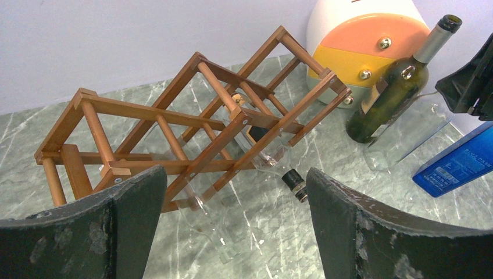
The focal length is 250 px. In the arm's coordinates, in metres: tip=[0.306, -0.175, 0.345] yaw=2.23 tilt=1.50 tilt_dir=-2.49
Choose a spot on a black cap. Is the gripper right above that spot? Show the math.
Black cap: pixel (450, 22)
Going straight down, the gripper lands at: (219, 265)
Error right in the picture ≈ 0.307 m
Error up in the picture ≈ 0.282 m
Picture right, in the arm's axes = (cos(yaw), sin(yaw)) = (cos(2.23), sin(2.23)) = (-0.612, 0.790)
Picture up, in the arm's axes = (-sin(yaw), cos(yaw)) = (-0.790, -0.612)
Move = error right · picture right + error up · picture up = 0.307 · (-0.612, 0.790) + 0.282 · (-0.790, -0.612) = (-0.411, 0.070) m
Goal = tip + move = (0.306, -0.175) + (-0.411, 0.070) = (-0.105, -0.105) m
Distance to move = √((-0.411)² + 0.070²) = 0.417 m
Lined up (within 0.02 m)? 0.417 ≥ 0.02, so no
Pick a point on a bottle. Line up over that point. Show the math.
Bottle: pixel (401, 82)
Going straight down, the gripper lands at: (219, 265)
Error right in the picture ≈ 0.296 m
Error up in the picture ≈ 0.269 m
Picture right, in the arm's axes = (cos(yaw), sin(yaw)) = (cos(2.23), sin(2.23)) = (-0.612, 0.790)
Picture up, in the arm's axes = (-sin(yaw), cos(yaw)) = (-0.790, -0.612)
Move = error right · picture right + error up · picture up = 0.296 · (-0.612, 0.790) + 0.269 · (-0.790, -0.612) = (-0.394, 0.069) m
Goal = tip + move = (0.306, -0.175) + (-0.394, 0.069) = (-0.088, -0.106) m
Distance to move = √((-0.394)² + 0.069²) = 0.400 m
Lined up to begin with (within 0.02 m)? 0.400 ≥ 0.02, so no
